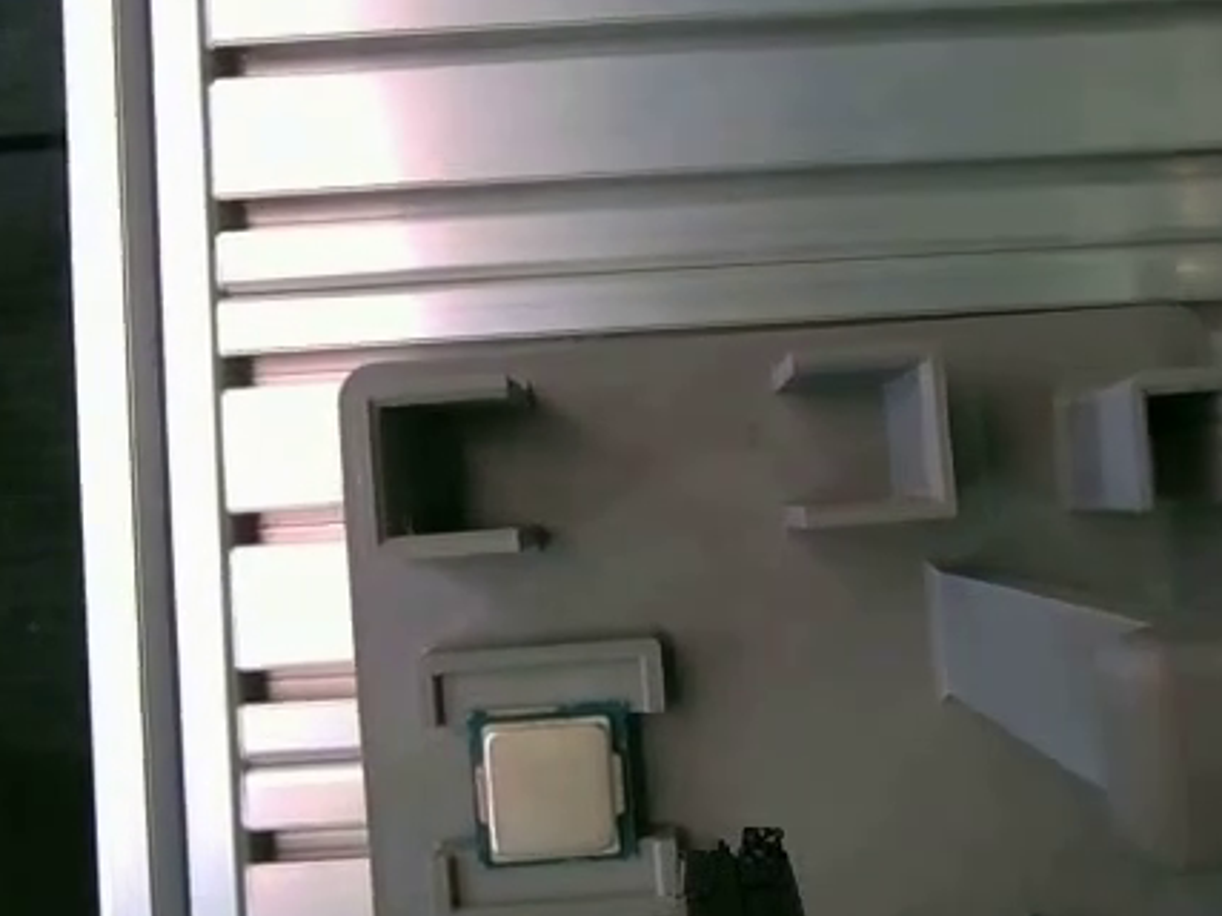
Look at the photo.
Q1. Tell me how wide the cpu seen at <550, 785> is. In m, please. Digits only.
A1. 0.037

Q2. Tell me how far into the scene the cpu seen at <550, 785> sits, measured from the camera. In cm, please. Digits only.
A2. 26.4

